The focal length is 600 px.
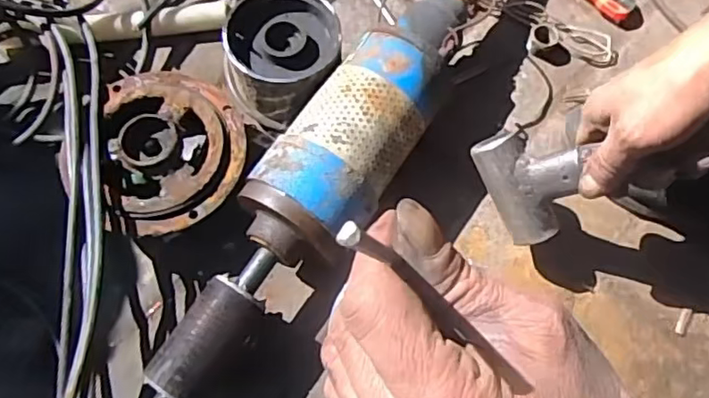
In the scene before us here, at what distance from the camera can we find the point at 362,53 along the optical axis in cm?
49.5

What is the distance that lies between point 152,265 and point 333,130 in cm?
20.1

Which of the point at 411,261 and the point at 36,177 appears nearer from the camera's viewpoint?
the point at 411,261

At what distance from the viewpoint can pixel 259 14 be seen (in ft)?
1.77

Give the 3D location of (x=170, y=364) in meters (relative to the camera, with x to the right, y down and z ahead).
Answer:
(-0.132, 0.118, 0.426)

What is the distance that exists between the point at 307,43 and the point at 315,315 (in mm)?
240

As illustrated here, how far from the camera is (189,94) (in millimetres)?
523

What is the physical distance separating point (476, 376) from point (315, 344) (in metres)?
0.34

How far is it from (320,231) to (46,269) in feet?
0.85

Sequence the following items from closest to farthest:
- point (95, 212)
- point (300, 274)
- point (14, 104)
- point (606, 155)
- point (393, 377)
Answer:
point (393, 377)
point (606, 155)
point (95, 212)
point (300, 274)
point (14, 104)

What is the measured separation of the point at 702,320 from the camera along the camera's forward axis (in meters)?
0.52

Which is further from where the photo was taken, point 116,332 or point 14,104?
point 14,104

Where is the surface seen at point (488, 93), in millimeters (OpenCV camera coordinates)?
(135, -106, 598)

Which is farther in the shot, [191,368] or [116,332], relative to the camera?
[116,332]

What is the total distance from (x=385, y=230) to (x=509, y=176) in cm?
28.7

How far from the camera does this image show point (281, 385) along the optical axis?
493mm

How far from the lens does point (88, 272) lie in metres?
0.45

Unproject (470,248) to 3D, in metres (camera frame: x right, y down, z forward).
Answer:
(0.104, 0.045, 0.536)

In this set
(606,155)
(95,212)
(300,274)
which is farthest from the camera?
(300,274)

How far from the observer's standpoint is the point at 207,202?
491 mm

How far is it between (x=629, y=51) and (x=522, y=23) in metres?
0.12

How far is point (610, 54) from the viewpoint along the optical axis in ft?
2.02

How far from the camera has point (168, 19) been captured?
23.67 inches
